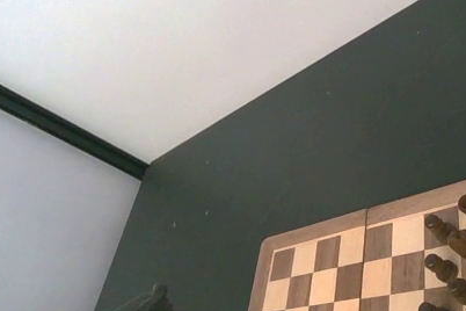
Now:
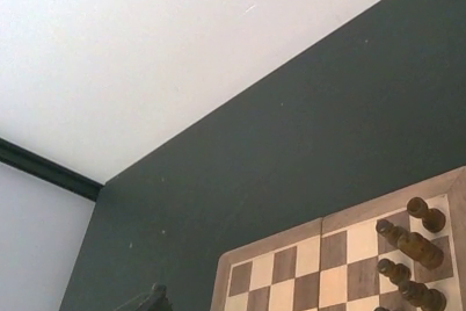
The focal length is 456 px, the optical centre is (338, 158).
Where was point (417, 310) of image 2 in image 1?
[464, 308]
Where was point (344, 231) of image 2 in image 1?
[390, 224]
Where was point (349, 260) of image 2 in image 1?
[394, 253]
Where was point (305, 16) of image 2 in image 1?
[355, 5]
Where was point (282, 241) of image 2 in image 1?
[325, 230]
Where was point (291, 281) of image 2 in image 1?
[334, 270]
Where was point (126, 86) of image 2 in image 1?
[176, 69]
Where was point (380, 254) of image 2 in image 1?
[427, 249]
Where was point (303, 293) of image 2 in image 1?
[345, 282]
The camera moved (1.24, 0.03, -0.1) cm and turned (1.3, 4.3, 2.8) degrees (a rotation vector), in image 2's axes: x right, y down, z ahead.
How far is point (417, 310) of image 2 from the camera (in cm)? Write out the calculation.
Match in image 1: (464, 308)
Lens distortion: small
Without the rotation = (464, 308) rotated by (-1.3, -4.3, -2.8) degrees = (436, 311)
Parallax in x = 436 - 417 = 19 px
Pixels from centre = 436 - 338 = 98 px
Depth = (focal length * move right - pixels from centre * move ahead) / parallax = (456 * 1.24 - 98 * (-0.1)) / 19 = (565.44 - (-9.8)) / 19 = 575.24 / 19 = 30.3 cm
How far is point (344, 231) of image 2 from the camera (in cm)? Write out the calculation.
Match in image 1: (390, 224)
Lens distortion: small
Without the rotation = (390, 224) rotated by (-1.3, -4.3, -2.8) degrees = (359, 232)
Parallax in x = 359 - 344 = 15 px
Pixels from centre = 359 - 338 = 21 px
Depth = (focal length * move right - pixels from centre * move ahead) / parallax = (456 * 1.24 - 21 * (-0.1)) / 15 = (565.44 - (-2.1)) / 15 = 567.54 / 15 = 37.8 cm
